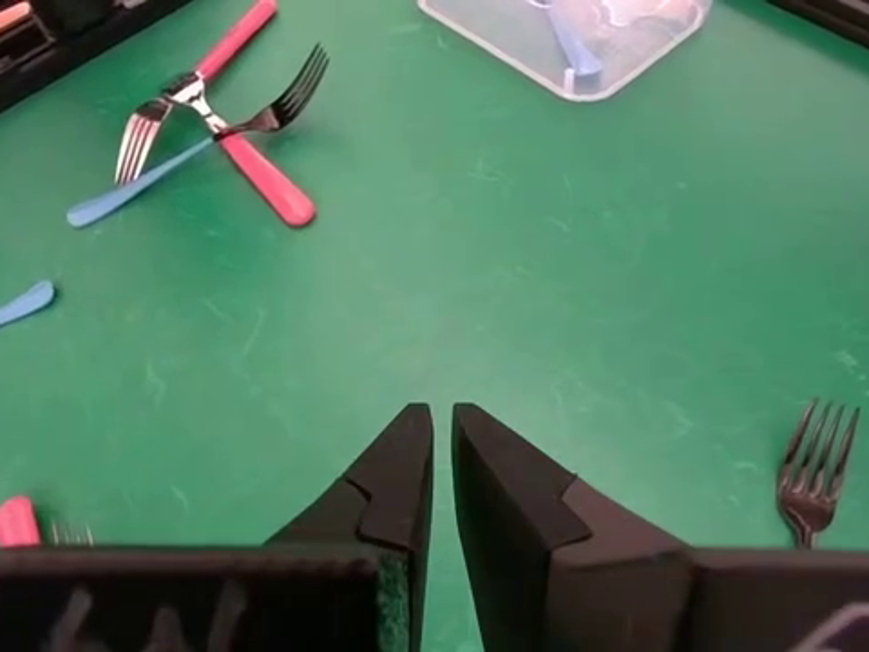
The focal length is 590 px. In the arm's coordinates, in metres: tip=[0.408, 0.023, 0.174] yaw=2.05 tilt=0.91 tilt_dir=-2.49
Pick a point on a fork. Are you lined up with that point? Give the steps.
Fork: pixel (810, 477)
Where the gripper would land if lowered straight down: (495, 566)
Gap right in the image ≈ 0.136 m
Gap up in the image ≈ 0.032 m
Image right, in the arm's axes = (cos(yaw), sin(yaw)) = (cos(2.05), sin(2.05)) = (-0.461, 0.887)
Image up, in the arm's axes = (-sin(yaw), cos(yaw)) = (-0.887, -0.461)
Move = gap right * image right + gap up * image up = 0.136 * (-0.461, 0.887) + 0.032 * (-0.887, -0.461) = (-0.091, 0.106) m
Target = tip + move = (0.408, 0.023) + (-0.091, 0.106) = (0.317, 0.129) m
Length of the move = sqrt((-0.091)^2 + 0.106^2) = 0.140 m
Lined up (within 0.02 m)? 0.140 >= 0.02, so no
